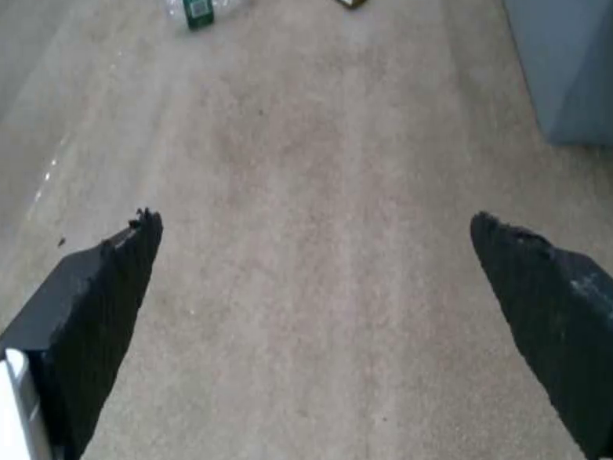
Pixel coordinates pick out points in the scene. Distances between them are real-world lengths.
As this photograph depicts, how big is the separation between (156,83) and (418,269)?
50.5 centimetres

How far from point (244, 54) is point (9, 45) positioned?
20.30 inches

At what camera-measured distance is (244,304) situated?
1.484ft

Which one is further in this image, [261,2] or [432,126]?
[261,2]

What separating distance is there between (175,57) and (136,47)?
93mm

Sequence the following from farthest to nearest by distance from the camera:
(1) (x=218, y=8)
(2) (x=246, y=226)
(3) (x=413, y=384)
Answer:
(1) (x=218, y=8) > (2) (x=246, y=226) > (3) (x=413, y=384)

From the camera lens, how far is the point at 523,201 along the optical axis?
1.630 feet

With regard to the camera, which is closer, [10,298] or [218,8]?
[10,298]

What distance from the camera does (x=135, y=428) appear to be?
39.2 centimetres

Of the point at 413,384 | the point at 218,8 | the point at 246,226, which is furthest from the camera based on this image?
the point at 218,8

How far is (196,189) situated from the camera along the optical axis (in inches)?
21.36

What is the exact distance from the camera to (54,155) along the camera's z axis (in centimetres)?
59.4

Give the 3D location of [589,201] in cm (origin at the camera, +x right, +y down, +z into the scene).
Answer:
(35.0, -2.7, 48.9)

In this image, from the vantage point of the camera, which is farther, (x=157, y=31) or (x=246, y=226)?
(x=157, y=31)

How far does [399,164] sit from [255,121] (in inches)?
8.92

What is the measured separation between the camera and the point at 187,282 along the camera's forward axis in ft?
1.55

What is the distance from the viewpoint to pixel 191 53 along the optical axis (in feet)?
2.29

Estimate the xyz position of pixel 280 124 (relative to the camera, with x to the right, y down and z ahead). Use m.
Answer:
(-0.042, -0.124, 0.593)

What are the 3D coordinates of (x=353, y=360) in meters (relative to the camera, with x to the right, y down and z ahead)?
(0.050, 0.106, 0.415)

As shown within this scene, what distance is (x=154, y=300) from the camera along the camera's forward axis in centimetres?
46.2

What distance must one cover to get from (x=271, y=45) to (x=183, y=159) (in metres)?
0.24

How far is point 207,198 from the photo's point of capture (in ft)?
1.75

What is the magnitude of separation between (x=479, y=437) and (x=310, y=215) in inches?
10.50
